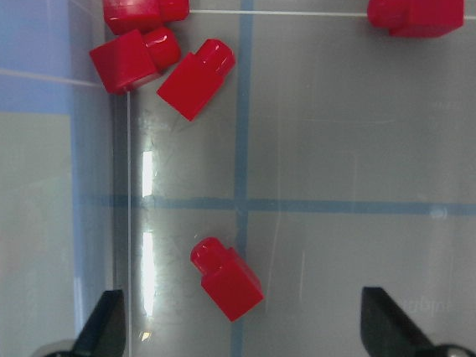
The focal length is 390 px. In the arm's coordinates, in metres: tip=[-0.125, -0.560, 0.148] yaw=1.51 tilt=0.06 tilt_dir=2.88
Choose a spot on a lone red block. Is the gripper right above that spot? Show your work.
Lone red block: at (230, 277)
Where the gripper would land: (225, 218)
Offset right in the image ≈ 0.002 m
Offset up in the image ≈ -0.038 m
Image right, in the arm's axes = (cos(yaw), sin(yaw)) = (cos(1.51), sin(1.51)) = (0.061, 0.998)
Image up, in the arm's axes = (-sin(yaw), cos(yaw)) = (-0.998, 0.061)
Move = offset right · image right + offset up · image up = 0.002 · (0.061, 0.998) + (-0.038) · (-0.998, 0.061) = (0.038, 0.000) m
Target = tip + move = (-0.125, -0.560) + (0.038, 0.000) = (-0.087, -0.560) m
Distance to move = √(0.038² + 0.000²) = 0.038 m
Lined up (within 0.02 m)? 0.038 ≥ 0.02, so no
